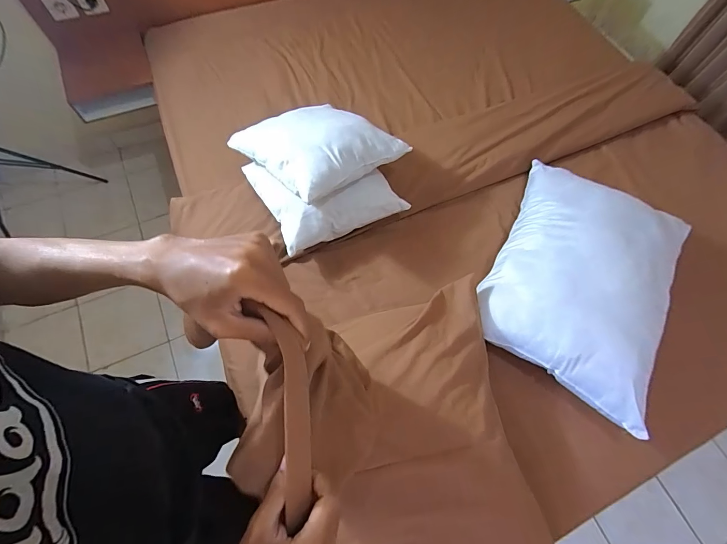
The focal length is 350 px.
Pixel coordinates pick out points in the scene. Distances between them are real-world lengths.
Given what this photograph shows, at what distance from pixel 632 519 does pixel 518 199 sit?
47.36 inches

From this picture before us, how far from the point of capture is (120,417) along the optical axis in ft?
1.267

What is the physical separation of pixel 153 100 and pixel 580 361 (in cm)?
162.9

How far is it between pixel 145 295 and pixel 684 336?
192.7 centimetres

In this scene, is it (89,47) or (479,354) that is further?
(89,47)

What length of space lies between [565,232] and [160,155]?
181.0 cm

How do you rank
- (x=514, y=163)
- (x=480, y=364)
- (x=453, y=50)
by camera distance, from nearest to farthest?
(x=480, y=364) < (x=514, y=163) < (x=453, y=50)

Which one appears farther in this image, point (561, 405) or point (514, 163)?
point (514, 163)

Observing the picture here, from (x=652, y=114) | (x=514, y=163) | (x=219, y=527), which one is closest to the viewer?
(x=219, y=527)

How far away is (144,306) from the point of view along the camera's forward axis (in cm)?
161.4

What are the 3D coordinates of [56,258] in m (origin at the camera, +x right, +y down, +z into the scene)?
(-0.277, -0.012, 0.318)

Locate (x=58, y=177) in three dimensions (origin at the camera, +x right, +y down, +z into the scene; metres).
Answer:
(-1.420, -0.440, 1.639)

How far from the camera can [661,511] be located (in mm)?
1233

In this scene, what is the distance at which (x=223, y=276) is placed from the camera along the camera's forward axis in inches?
10.20

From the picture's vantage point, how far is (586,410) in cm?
85.6

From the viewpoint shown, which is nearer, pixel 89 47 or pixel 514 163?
pixel 514 163

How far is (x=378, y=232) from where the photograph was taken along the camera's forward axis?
1.024m

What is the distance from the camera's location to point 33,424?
10.83 inches

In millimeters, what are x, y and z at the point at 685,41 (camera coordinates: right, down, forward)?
(1763, -1266, 1930)

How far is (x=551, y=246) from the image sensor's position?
87.6 centimetres

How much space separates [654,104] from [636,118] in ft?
0.357

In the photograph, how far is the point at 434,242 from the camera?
1.035 m

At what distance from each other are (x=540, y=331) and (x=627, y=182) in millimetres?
845
